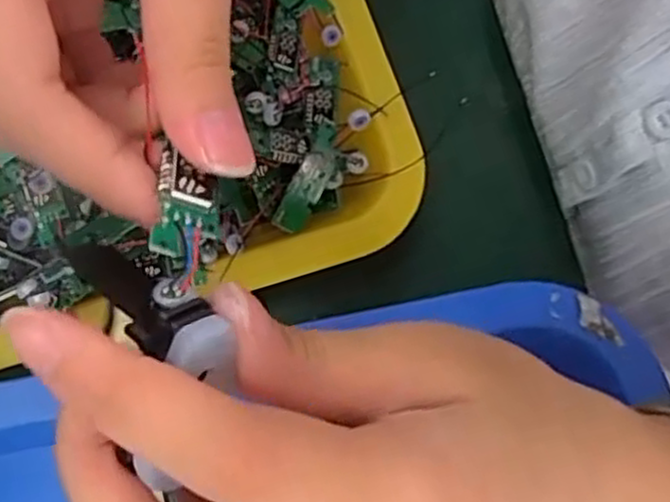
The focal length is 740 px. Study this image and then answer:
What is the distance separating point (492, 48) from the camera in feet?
1.125

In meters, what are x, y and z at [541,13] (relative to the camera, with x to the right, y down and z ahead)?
(0.069, -0.085, 0.283)

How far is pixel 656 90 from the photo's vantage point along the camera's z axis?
25.1 cm

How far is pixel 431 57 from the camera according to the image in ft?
1.091

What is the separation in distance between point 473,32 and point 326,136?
0.104m

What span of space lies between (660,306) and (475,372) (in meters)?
0.183

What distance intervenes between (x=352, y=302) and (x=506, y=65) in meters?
0.123

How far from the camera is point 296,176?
0.912 feet

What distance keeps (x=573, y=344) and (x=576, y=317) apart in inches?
0.40

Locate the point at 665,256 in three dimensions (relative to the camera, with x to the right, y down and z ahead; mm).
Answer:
(110, 1, 294)

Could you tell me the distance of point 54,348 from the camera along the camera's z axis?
10.9cm

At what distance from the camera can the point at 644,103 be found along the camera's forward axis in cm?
25.4

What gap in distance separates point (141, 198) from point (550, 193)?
0.237 metres

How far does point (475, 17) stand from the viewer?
1.130 ft

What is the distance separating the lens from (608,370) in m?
0.293

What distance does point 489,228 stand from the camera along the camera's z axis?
332 mm

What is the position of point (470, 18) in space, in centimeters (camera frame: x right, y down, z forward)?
(5.5, -10.3, 34.4)

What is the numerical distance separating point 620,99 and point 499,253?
0.091m
